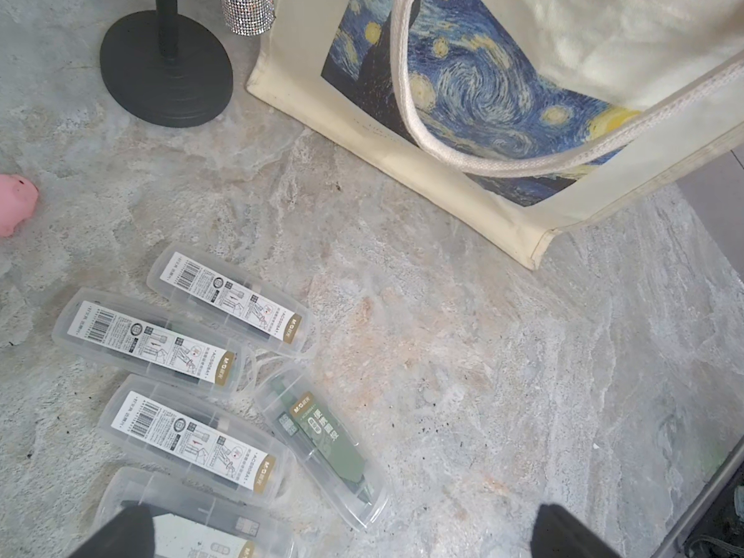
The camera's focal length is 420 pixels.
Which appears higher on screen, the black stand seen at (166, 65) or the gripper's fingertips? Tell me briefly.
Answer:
The black stand seen at (166, 65) is higher in the image.
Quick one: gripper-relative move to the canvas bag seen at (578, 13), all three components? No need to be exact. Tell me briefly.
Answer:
The move is 12 centimetres to the right, 11 centimetres up and 19 centimetres forward.
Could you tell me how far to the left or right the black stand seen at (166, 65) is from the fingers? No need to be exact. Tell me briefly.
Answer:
About 16 centimetres to the left.
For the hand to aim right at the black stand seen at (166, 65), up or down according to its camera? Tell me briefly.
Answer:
Needs to go up.
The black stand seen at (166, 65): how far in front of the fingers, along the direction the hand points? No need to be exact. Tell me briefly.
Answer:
About 35 centimetres along the axis.
